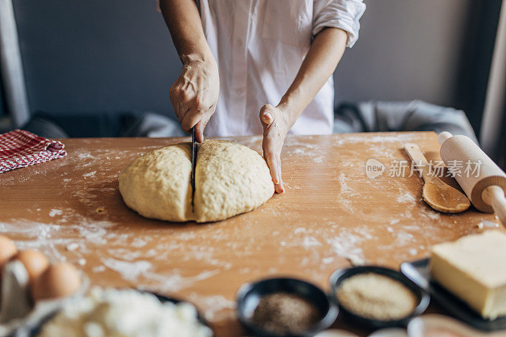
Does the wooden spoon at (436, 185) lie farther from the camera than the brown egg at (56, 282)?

yes

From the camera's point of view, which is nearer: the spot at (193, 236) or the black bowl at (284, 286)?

the black bowl at (284, 286)

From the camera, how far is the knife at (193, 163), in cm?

about 96.1cm

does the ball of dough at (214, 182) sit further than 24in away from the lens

yes

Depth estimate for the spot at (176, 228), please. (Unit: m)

about 0.866m

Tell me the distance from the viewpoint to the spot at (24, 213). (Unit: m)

about 0.910m

